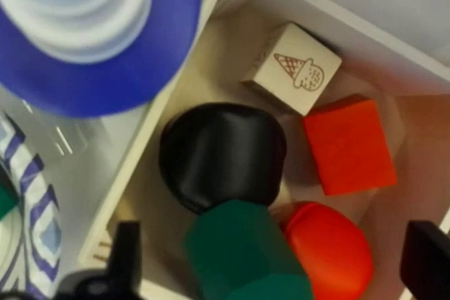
### Should a person facing the camera turn right to look at the small tan box at (294, 67)? Format: JSON
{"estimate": "no"}

### If the small tan box at (294, 67) swapped spots with whatever lies at the centre of the frame, would the small tan box at (294, 67) head left or right? Format: JSON
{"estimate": "left"}

